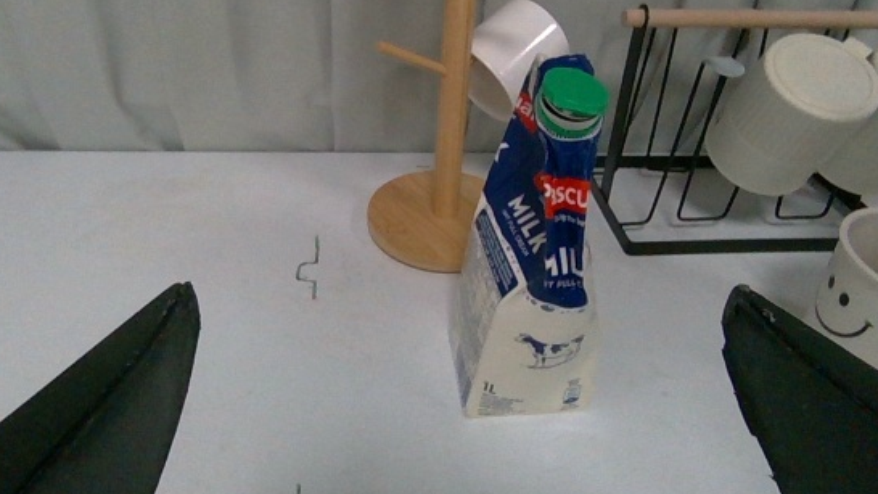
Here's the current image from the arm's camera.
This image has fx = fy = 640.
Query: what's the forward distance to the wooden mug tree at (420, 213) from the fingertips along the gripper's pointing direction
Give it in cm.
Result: Around 35.4 cm
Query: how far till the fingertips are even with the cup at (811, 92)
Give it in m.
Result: Around 0.298 m
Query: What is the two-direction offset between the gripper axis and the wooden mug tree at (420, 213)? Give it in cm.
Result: 1.6 cm to the right / 23.5 cm down
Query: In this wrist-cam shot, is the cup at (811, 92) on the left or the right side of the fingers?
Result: Right
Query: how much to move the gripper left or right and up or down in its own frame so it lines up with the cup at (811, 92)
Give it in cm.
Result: 26.3 cm to the right / 10.1 cm down
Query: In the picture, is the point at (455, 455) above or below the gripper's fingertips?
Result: Below
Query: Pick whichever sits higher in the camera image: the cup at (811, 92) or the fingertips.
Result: The cup at (811, 92)
